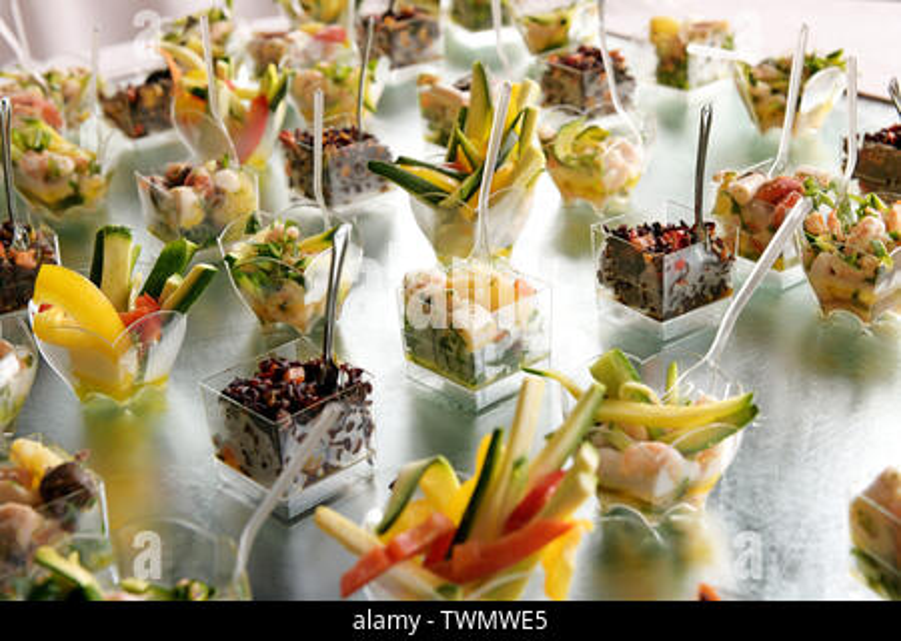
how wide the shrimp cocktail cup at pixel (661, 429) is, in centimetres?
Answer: About 6.3 centimetres across.
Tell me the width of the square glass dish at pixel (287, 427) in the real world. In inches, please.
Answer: That'd be about 2.1 inches.
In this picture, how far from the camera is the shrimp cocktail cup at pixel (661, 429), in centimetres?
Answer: Somewhere near 57.8 centimetres.
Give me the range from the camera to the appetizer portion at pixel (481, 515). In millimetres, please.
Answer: Depth: 537 millimetres.
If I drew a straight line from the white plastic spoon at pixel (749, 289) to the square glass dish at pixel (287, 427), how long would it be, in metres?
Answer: 0.156 metres
